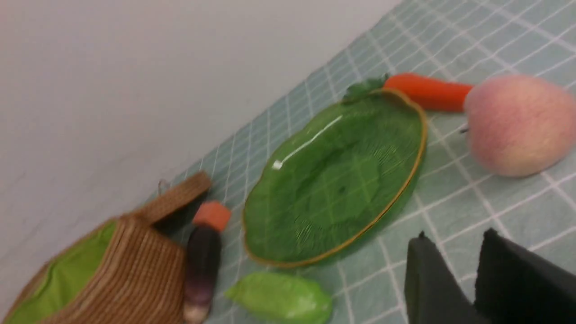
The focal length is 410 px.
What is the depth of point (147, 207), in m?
0.610
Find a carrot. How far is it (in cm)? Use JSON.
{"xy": [438, 95], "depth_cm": 43.0}
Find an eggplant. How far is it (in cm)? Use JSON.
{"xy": [204, 241], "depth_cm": 54.5}
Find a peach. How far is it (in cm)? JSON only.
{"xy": [519, 107], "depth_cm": 28.1}
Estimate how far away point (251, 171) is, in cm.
67.4
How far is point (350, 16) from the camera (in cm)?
71.8
